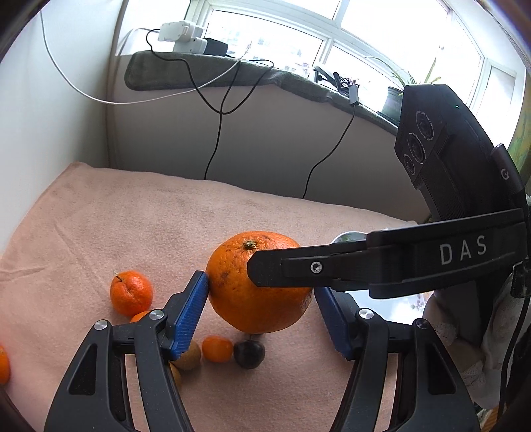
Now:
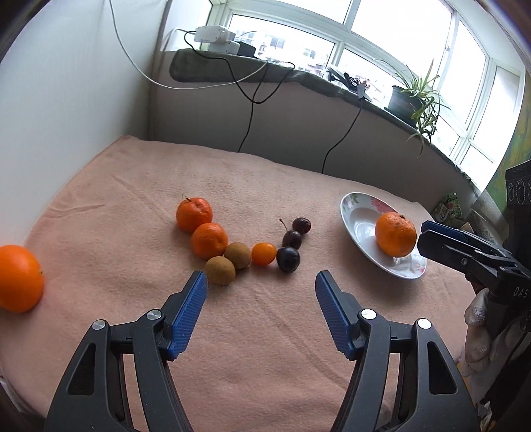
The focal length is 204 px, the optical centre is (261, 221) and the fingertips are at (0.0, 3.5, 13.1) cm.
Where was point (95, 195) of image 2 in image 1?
[37, 254]
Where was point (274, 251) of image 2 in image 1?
[230, 347]
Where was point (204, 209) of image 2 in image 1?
[138, 294]
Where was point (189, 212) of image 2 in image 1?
[120, 299]
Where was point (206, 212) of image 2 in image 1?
[141, 297]
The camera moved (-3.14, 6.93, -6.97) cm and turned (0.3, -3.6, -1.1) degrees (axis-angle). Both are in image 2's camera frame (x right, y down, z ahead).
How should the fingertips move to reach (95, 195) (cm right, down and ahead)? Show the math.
Same point in image 1: (37, 254)
Lens distortion: too large to triangulate
Depth by eye ≈ 20.8 cm
Right of the camera ≈ -22.5 cm
Down from the camera ≈ -3.4 cm
Offset = (right, down, depth) - fingertips = (-22.5, -3.4, 20.8) - (0.0, 3.5, 13.1) = (-22.5, -6.9, 7.7) cm
Between the fingers? no
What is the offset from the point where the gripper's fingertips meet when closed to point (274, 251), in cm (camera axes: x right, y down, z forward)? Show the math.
Same point in image 1: (230, 347)
Lens distortion: too large to triangulate
Depth by eye ≈ 20.5 cm
Right of the camera = (x - centre x) * depth / focal length = (274 - 261) * 20.5 / 204 = 1.3 cm
Down from the camera = (y - centre y) * depth / focal length = (251 - 221) * 20.5 / 204 = 3.0 cm
Offset = (right, down, depth) - fingertips = (1.3, 3.0, 20.5) - (0.0, 3.5, 13.1) = (1.3, -0.5, 7.4) cm
Between the fingers? no
